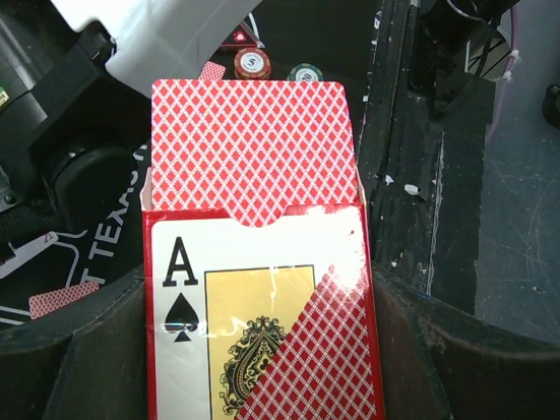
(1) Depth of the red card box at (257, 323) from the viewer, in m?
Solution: 0.107 meters
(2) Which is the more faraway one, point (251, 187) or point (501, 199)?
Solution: point (501, 199)
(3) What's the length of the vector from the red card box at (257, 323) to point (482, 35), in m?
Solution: 0.580 meters
